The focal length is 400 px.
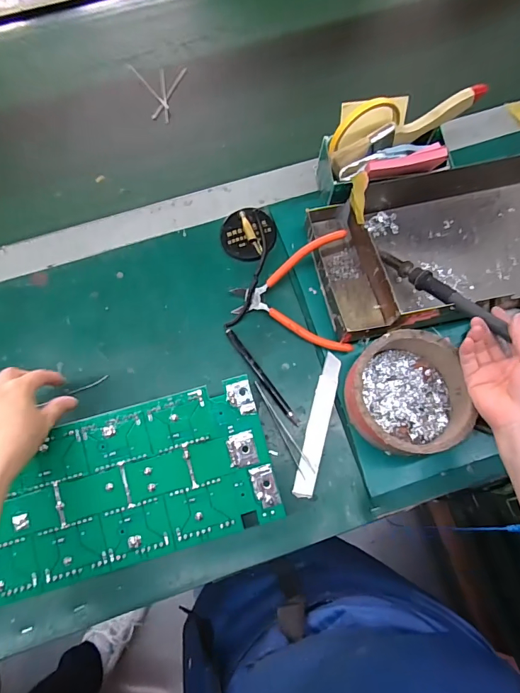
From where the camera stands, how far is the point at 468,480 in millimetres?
432

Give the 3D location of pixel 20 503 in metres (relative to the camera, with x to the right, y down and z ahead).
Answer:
(-0.220, 0.144, 0.372)

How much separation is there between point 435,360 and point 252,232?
260 mm

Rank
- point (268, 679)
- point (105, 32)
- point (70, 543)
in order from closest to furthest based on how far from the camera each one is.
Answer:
1. point (268, 679)
2. point (70, 543)
3. point (105, 32)

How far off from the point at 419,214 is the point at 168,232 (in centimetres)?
31.4

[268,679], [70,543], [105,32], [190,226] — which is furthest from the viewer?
[105,32]

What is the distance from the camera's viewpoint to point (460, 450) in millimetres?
434

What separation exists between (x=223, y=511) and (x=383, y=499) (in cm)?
16.6

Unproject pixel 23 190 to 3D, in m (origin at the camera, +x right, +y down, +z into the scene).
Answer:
(-0.319, -0.209, 0.544)

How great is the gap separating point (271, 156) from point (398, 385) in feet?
1.138

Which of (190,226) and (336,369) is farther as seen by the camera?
(190,226)

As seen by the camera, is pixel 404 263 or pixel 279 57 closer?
pixel 404 263

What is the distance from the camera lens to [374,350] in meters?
0.415

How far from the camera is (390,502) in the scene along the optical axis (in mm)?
420

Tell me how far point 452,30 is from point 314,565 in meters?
0.783

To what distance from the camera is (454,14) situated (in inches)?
23.66

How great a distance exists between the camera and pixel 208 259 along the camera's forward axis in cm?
50.3

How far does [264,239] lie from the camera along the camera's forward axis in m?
0.497

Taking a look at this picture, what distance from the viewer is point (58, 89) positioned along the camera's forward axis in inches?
22.97

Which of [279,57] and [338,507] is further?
[279,57]

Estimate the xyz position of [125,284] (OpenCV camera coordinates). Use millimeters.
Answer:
(-163, -75, 493)

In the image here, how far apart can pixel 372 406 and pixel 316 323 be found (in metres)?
0.113

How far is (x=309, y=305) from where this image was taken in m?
0.481
